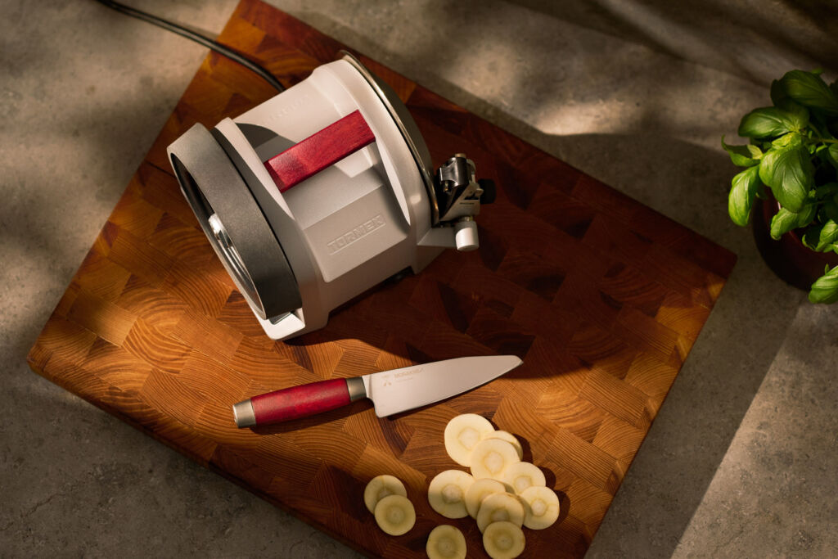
the knife sharpener @ 323,195 depth (from camera):
80.3 cm.
true width of the red knife handle @ 298,402:
2.7 cm.
true width of the red wooden strip on sharpener @ 319,151:
2.8 cm.
the chef's knife measured length:
25.5 cm.
